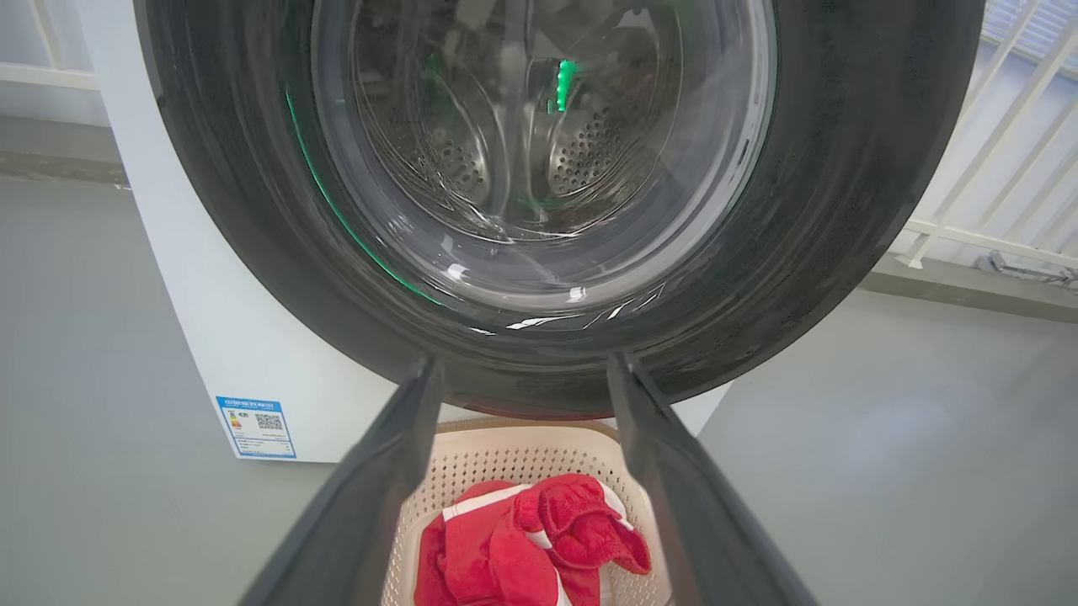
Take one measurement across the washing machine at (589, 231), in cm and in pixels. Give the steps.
Actual size: about 51.9 cm
Endpoints: (146, 231), (898, 231)
Size in pixels = 898 - 146 = 752 px
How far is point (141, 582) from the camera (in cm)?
36.3
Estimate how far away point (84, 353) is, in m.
0.53
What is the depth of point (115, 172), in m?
0.76
